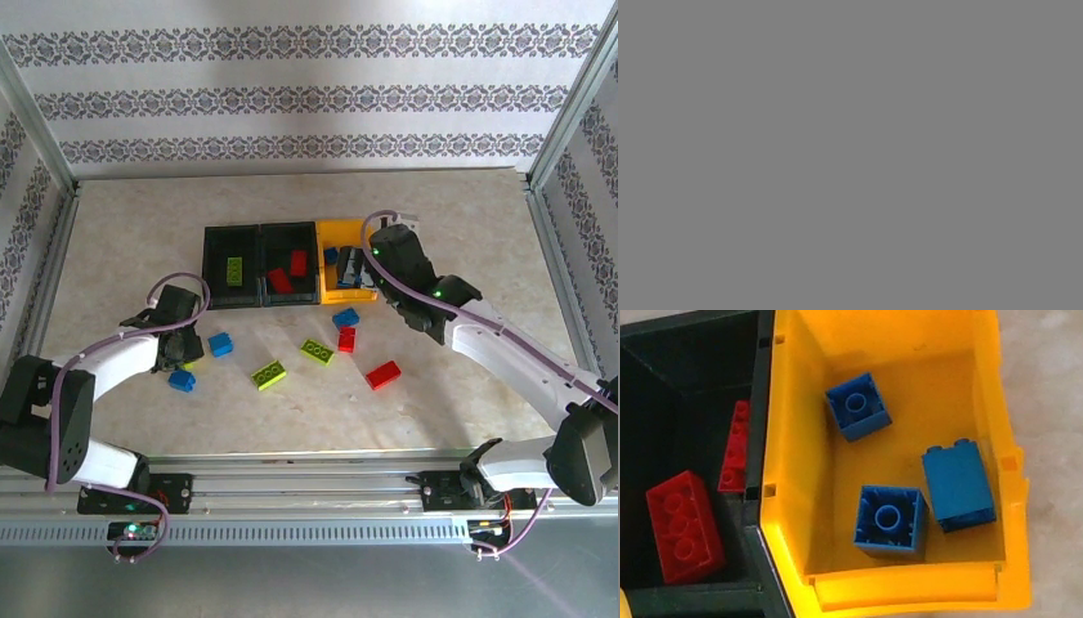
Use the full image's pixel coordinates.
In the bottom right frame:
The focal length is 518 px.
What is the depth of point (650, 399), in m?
0.35
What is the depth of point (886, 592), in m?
0.26
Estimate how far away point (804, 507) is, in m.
0.27
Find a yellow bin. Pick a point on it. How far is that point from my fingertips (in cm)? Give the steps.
Where the fingertips would meet: pixel (886, 614), depth ~ 9.3 cm
Yellow bin: pixel (909, 591), depth ~ 25.4 cm
Ahead = object depth - fingertip depth = 25.4 - 9.3 = 16.1 cm
Right of the fingertips ~ 1.2 cm
Down from the fingertips ~ 4.9 cm
Distance = sqrt(ahead**2 + right**2 + down**2) = sqrt(16.1**2 + 1.2**2 + 4.9**2) = 16.9 cm
